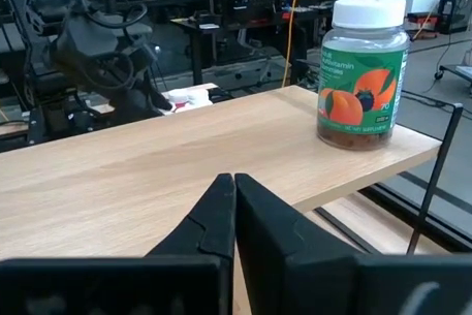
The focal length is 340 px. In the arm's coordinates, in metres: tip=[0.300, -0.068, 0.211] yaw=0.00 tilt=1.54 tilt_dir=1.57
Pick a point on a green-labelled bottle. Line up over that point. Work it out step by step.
Green-labelled bottle: at (364, 73)
Spot straight below the gripper: below the image
Error right in the image ~ 0.109 m
Error up in the image ~ 0.159 m
Image right, in the arm's axes = (cos(yaw), sin(yaw)) = (cos(0.00), sin(0.00)) = (1.000, 0.000)
Image up, in the arm's axes = (-sin(yaw), cos(yaw)) = (0.000, 1.000)
Move = error right * image right + error up * image up = 0.109 * (1.000, 0.000) + 0.159 * (0.000, 1.000) = (0.109, 0.159) m
New position = tip + move = (0.300, -0.068) + (0.109, 0.159) = (0.409, 0.091) m
Distance to move = sqrt(0.109**2 + 0.159**2) = 0.193 m
Lined up to begin with (within 0.02 m)? 0.193 >= 0.02, so no
